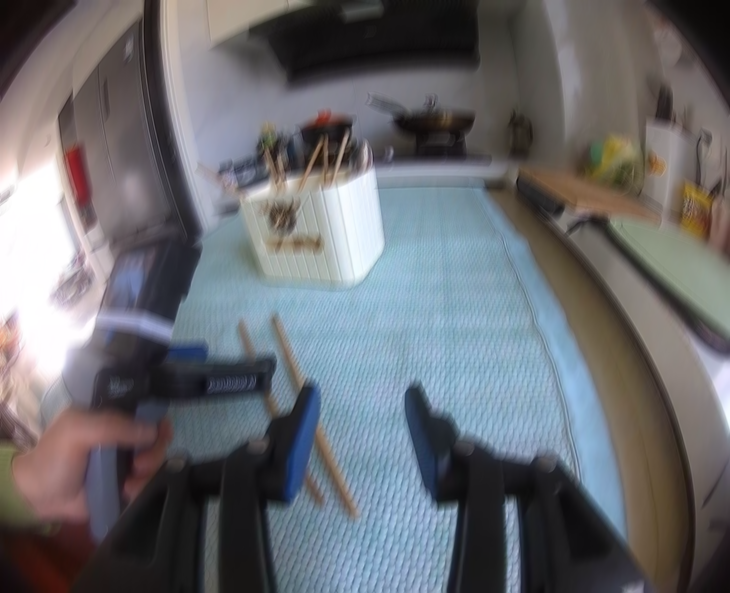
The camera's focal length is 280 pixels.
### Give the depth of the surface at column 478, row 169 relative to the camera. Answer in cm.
65.4 cm

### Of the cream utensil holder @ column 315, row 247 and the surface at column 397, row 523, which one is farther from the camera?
the cream utensil holder @ column 315, row 247

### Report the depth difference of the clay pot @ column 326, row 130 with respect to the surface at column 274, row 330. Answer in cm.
58.6 cm

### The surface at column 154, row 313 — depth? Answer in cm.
12.3 cm

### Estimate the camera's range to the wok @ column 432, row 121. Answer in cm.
74.1 cm

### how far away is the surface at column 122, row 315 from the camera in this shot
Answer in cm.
11.7 cm

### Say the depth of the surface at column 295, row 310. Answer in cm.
31.4 cm

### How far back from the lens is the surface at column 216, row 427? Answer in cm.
19.8 cm

